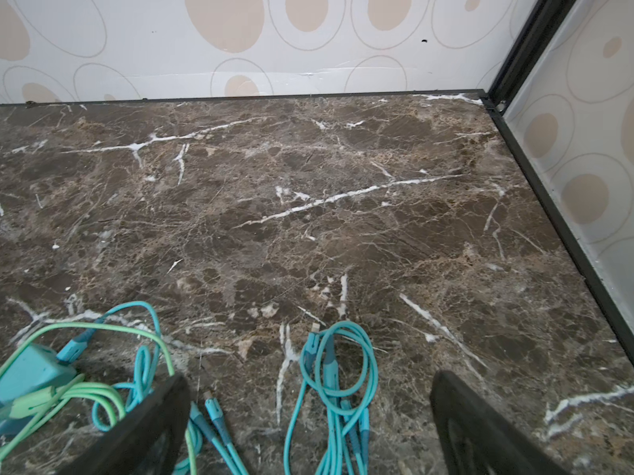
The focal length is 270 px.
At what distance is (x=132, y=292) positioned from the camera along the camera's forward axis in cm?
25.3

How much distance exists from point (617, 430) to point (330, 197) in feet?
0.96

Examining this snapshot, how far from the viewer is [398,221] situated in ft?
0.97

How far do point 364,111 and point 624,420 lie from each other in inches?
15.36

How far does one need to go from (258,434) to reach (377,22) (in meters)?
0.47

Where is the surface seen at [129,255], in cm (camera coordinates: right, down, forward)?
(-19.6, 1.7, 27.3)

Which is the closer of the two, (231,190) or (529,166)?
(231,190)

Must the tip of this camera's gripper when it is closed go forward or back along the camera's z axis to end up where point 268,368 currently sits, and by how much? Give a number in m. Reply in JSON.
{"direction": "forward", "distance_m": 0.127}

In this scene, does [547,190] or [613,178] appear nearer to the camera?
[613,178]

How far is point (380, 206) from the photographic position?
0.31m

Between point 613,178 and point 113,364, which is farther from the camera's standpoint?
point 613,178

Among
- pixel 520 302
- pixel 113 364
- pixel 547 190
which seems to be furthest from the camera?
pixel 547 190

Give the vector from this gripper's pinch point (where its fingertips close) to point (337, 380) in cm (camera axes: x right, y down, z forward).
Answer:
(1.8, 5.4, 11.2)

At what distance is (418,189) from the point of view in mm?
319

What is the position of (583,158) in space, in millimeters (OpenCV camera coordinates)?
(326, -90, 334)

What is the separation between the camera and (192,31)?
1.230 ft

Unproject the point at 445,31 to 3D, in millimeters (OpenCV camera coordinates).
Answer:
(185, -277, 387)

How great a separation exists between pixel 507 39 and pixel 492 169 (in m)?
0.21

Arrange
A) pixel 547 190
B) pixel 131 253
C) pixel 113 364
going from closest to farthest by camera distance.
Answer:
pixel 113 364 < pixel 131 253 < pixel 547 190

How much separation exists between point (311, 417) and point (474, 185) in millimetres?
292

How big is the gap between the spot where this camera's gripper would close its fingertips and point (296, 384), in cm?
13.7

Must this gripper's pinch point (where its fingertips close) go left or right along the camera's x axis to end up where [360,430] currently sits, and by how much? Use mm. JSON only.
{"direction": "right", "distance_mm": 34}

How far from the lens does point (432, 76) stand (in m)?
0.43

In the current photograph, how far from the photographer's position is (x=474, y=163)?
34.1cm

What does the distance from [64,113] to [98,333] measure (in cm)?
35.2

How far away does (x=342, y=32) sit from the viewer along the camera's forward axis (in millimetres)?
384

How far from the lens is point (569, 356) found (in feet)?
0.75
